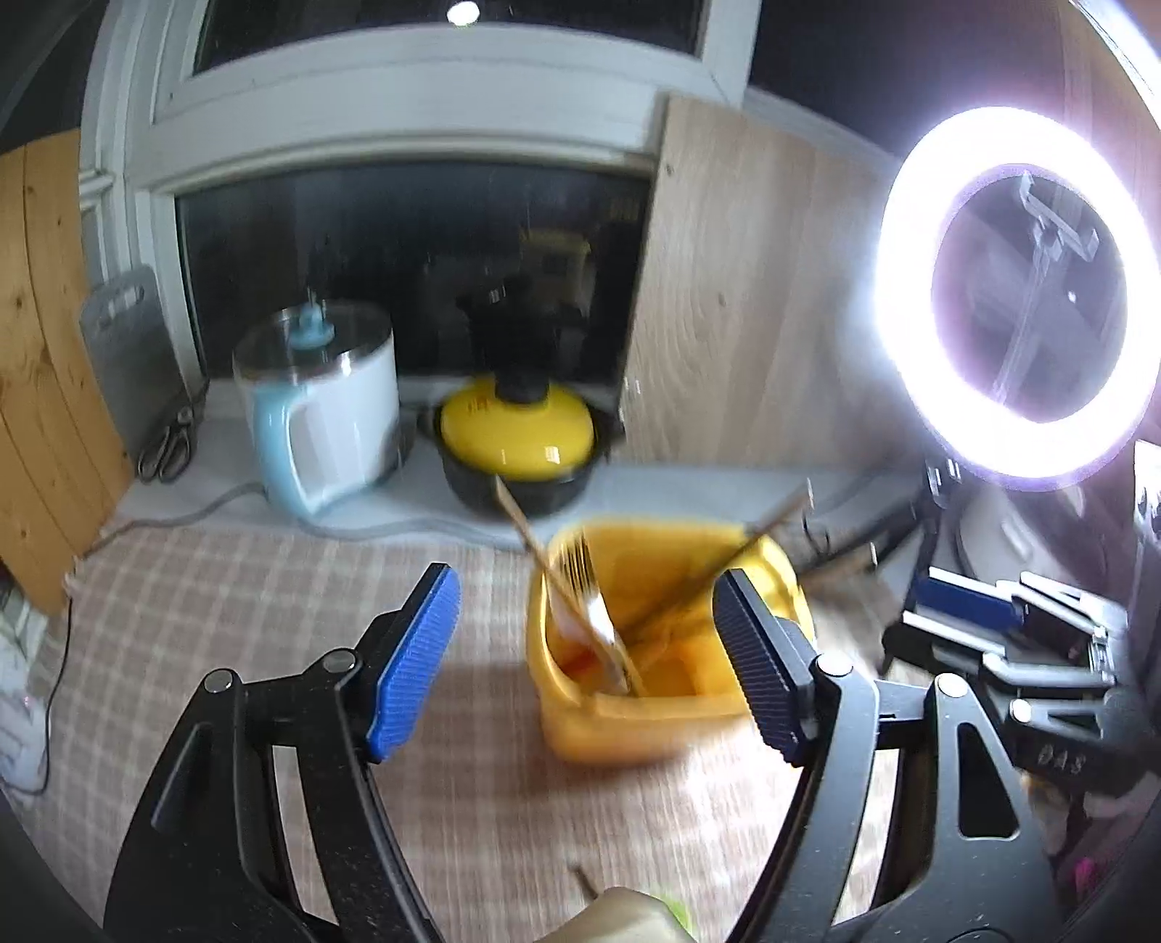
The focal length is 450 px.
Operator: How long do you think the yellow-lidded pot at (522, 434) is?
A. 15.6 inches
B. 9.4 inches
C. 5.6 inches
Robot: C
Operator: which is deeper the yellow tub at (643, 574) or the yellow-lidded pot at (522, 434)
A. the yellow-lidded pot
B. the yellow tub
Robot: A
